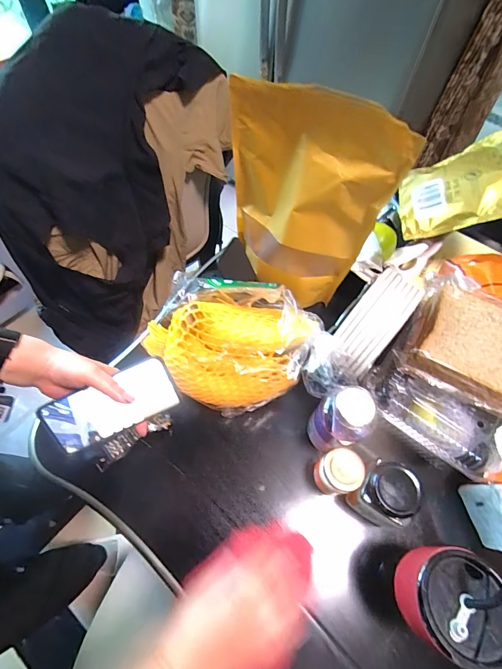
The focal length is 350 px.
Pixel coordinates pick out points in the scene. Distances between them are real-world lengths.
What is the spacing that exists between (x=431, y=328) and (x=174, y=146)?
0.597 meters

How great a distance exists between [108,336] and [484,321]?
0.792 metres

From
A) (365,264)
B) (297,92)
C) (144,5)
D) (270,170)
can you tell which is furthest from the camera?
(144,5)

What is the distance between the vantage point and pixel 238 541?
0.419 meters

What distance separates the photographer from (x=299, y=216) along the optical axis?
0.473 m

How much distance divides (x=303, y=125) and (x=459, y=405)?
1.275ft

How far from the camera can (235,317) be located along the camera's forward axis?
1.505 feet

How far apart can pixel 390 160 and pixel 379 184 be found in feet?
0.083

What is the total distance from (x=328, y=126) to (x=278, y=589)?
1.704ft

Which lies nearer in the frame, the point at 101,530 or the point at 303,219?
the point at 303,219

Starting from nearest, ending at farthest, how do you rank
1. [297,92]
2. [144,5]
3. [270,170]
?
[297,92], [270,170], [144,5]

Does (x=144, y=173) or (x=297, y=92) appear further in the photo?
(x=144, y=173)

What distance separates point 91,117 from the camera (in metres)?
0.586

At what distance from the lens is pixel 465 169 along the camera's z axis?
57.1cm

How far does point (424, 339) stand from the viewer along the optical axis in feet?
1.390

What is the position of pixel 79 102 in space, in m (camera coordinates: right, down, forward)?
(-0.282, -0.381, 0.568)

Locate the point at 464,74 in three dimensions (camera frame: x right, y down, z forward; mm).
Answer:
(835, -1019, 1351)

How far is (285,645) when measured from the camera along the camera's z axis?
37.4cm

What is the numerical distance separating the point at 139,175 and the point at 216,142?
198 mm

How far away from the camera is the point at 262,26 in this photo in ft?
4.605

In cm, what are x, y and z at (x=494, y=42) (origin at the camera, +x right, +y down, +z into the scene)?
(87.9, -105.9, 125.1)

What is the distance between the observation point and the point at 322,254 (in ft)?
1.674
